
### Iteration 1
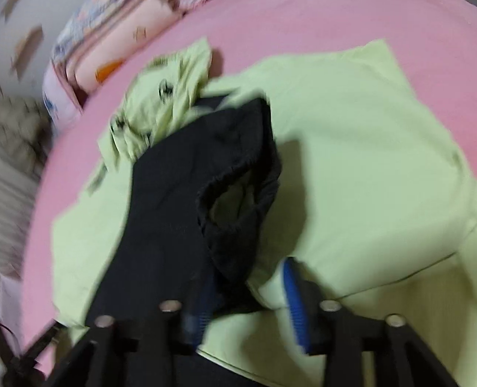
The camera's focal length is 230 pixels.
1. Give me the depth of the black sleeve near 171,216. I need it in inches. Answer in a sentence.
Seen from the camera, the black sleeve near 171,216 lies at a depth of 7.4 in.
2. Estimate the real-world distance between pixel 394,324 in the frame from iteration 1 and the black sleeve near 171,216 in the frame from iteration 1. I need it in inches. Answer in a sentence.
The real-world distance between pixel 394,324 in the frame from iteration 1 and the black sleeve near 171,216 in the frame from iteration 1 is approximately 7.0 in.
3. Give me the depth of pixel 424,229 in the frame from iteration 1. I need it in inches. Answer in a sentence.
The distance from the camera to pixel 424,229 in the frame from iteration 1 is 3.2 in.

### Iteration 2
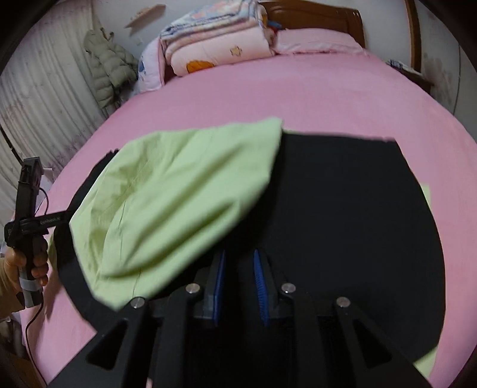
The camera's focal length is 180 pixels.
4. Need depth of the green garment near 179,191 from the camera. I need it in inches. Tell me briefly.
The green garment near 179,191 sits 5.5 in from the camera.
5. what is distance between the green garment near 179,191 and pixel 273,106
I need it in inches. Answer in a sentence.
The Euclidean distance from the green garment near 179,191 to pixel 273,106 measures 12.2 in.
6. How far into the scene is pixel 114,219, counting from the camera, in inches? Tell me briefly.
The distance between the lens and pixel 114,219 is 5.6 in.
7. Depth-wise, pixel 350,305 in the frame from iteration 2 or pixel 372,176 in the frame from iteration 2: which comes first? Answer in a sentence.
Comparing pixel 350,305 in the frame from iteration 2 and pixel 372,176 in the frame from iteration 2, the smaller distance from the camera belongs to pixel 350,305 in the frame from iteration 2.
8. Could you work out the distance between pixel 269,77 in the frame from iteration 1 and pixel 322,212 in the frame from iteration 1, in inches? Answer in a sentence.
As the crow flies, pixel 269,77 in the frame from iteration 1 to pixel 322,212 in the frame from iteration 1 is 6.2 in.
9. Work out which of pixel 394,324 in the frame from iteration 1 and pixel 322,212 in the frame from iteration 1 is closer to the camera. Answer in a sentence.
In the depth comparison of pixel 394,324 in the frame from iteration 1 and pixel 322,212 in the frame from iteration 1, the closer one is pixel 394,324 in the frame from iteration 1.
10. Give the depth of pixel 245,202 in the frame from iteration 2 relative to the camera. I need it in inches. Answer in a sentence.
The depth of pixel 245,202 in the frame from iteration 2 is 5.0 in.
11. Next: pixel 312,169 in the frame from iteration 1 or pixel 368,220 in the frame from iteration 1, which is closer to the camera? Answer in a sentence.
Of pixel 312,169 in the frame from iteration 1 and pixel 368,220 in the frame from iteration 1, the shallower in depth is pixel 368,220 in the frame from iteration 1.
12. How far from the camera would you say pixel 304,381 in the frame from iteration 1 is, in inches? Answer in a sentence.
From where the picture was taken, pixel 304,381 in the frame from iteration 1 is about 3.3 in away.
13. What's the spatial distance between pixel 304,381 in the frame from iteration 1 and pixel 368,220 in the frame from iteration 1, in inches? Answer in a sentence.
The 3D distance between pixel 304,381 in the frame from iteration 1 and pixel 368,220 in the frame from iteration 1 comes to 3.7 in.
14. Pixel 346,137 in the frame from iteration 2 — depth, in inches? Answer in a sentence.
The camera sees pixel 346,137 in the frame from iteration 2 at a depth of 7.0 in.
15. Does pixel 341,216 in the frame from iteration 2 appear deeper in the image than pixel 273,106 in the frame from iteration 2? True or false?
False.
